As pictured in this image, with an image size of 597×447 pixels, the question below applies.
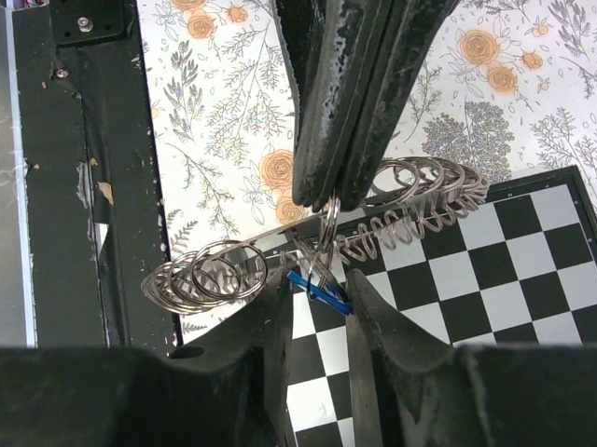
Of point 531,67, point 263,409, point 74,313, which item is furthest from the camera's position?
point 531,67

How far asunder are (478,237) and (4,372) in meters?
0.357

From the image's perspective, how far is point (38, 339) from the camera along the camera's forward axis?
1.186 ft

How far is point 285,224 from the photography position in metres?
0.372

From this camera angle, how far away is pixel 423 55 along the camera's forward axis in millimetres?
82

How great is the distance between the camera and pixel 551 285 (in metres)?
0.331

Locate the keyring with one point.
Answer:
[416, 222]

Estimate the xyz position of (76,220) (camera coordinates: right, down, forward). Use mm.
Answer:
(-203, -3, 380)

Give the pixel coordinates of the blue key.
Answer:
(319, 291)

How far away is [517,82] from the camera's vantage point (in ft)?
1.282

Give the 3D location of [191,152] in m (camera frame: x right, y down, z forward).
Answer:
(-0.101, -0.068, 0.391)

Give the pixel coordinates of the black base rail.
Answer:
(76,177)

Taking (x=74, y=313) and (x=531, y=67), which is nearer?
(x=74, y=313)

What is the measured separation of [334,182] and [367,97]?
0.020 metres

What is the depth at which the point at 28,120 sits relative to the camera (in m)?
0.403

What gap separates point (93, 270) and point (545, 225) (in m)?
0.404

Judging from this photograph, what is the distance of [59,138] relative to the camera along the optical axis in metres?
0.397

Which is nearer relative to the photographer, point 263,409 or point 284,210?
point 263,409

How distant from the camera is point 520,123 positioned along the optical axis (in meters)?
0.382

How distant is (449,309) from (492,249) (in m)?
0.066
